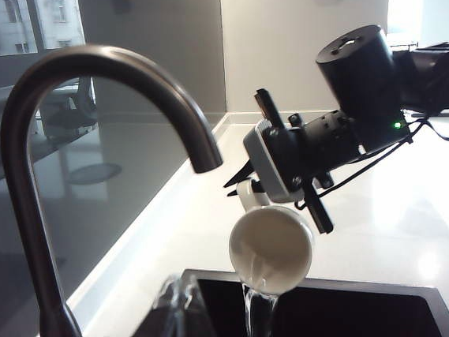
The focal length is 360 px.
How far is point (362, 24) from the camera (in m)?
1.41
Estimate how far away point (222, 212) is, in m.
0.85
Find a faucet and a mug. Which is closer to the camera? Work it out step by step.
Faucet: at (121, 65), depth: about 26.2 cm
Mug: at (271, 238), depth: about 39.6 cm
Depths: 26.2 < 39.6
Closer to the camera: faucet
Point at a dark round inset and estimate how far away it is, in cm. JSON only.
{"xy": [97, 173], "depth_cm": 61.5}
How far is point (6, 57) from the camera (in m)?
0.44
